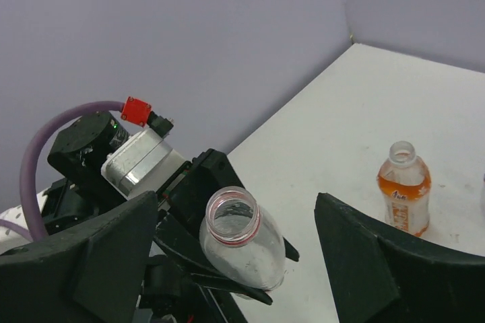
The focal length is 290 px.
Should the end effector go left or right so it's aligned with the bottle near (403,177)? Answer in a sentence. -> Horizontally, the bottle near (403,177) is offset from the gripper to the right.
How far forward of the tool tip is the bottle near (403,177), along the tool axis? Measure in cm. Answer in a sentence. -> In the gripper's forward direction, the gap from the tips to the bottle near (403,177) measures 13.4 cm.
